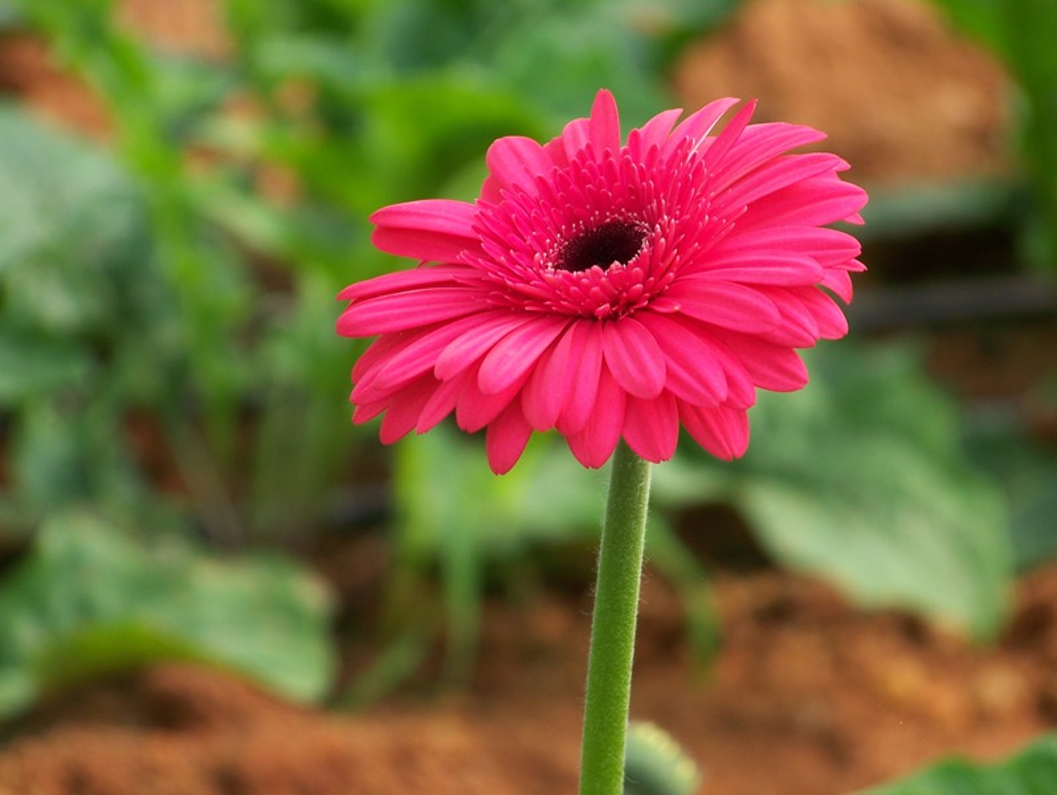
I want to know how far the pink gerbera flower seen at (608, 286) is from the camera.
It's 16.7 inches away.
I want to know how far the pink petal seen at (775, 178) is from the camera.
It's 17.1 inches away.
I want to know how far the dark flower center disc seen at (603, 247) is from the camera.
It's 17.6 inches away.
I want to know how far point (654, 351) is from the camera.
It's 16.1 inches away.
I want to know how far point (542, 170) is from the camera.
It's 18.3 inches away.
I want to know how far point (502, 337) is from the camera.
It's 16.7 inches away.
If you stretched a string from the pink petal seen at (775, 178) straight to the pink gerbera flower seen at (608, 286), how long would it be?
They're about 1.5 inches apart.
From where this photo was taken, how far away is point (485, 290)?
Its depth is about 17.3 inches.
